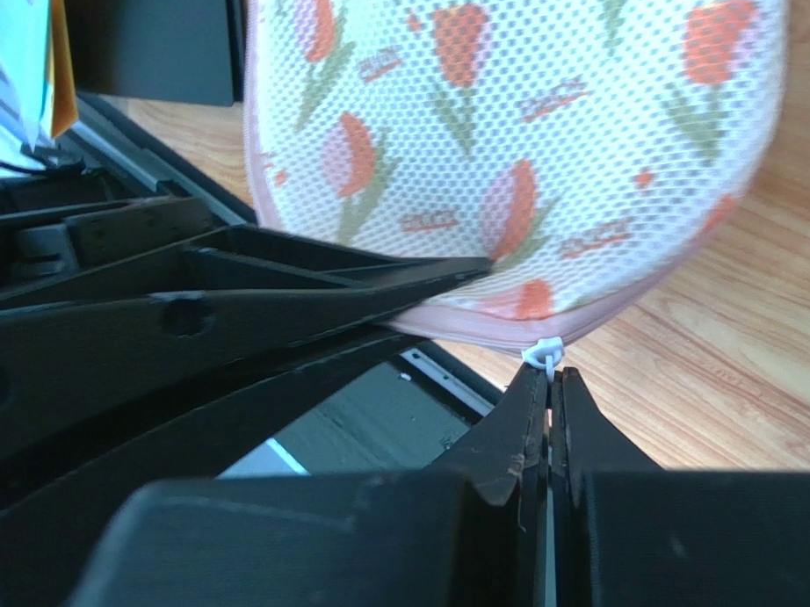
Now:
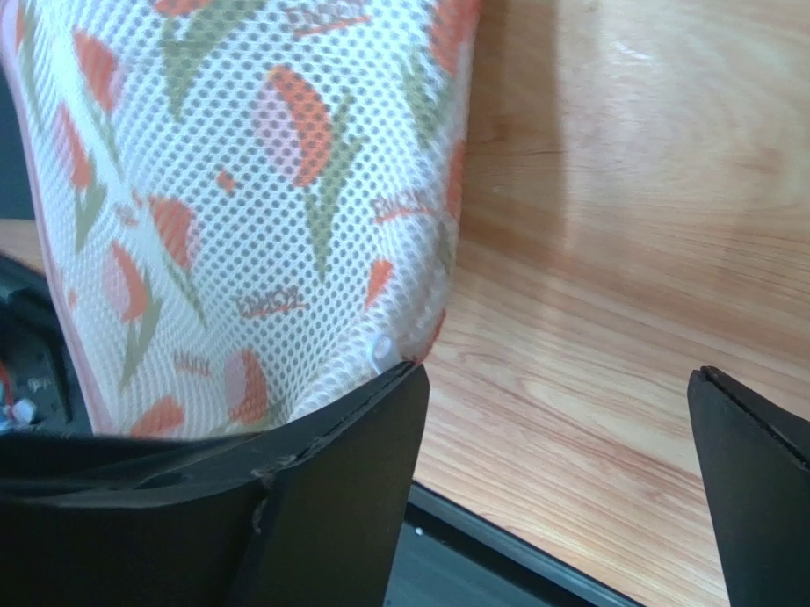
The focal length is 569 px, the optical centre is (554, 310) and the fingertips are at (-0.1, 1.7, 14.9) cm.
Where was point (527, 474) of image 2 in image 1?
[649, 408]
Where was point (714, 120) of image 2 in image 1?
out of view
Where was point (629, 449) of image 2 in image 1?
[777, 389]
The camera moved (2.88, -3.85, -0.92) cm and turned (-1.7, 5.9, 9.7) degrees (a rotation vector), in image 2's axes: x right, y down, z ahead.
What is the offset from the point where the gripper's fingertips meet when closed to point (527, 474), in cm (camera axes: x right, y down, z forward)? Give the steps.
In image 1: (649, 408)
Lens distortion: small
Without the rotation = (649, 408) rotated by (1.7, -5.9, -9.7) degrees = (603, 377)
Parallax in y = 377 - 474 = -97 px
Pixels from centre = 377 - 310 = 67 px
Depth = (focal length * move down - pixels from centre * move ahead) / parallax = (569 * (-3.85) - 67 * (-0.92)) / (-97) = (-2190.65 - (-61.64)) / (-97) = -2129.01 / (-97) = 21.9 cm
Right of the camera = (x - centre x) * depth / focal length = (527 - 554) * 21.9 / 569 = -1.0 cm
Down from the camera = (y - centre y) * depth / focal length = (474 - 310) * 21.9 / 569 = 6.3 cm
Offset = (right, down, depth) - fingertips = (-1.0, 6.3, 21.9) - (-0.1, 1.7, 14.9) = (-0.9, 4.6, 7.0) cm
Is that point where the fingertips would close? no
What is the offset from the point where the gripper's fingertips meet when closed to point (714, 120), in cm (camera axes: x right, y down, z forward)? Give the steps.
In image 1: out of view, so can't triangulate
Depth ~ 14.5 cm
Right of the camera = (x - centre x) * depth / focal length = (714 - 554) * 14.5 / 569 = 4.1 cm
Down from the camera = (y - centre y) * depth / focal length = (120 - 310) * 14.5 / 569 = -4.8 cm
Offset = (right, down, depth) - fingertips = (4.1, -4.8, 14.5) - (-0.1, 1.7, 14.9) = (4.2, -6.5, -0.4) cm
Is that point where the fingertips would close? no
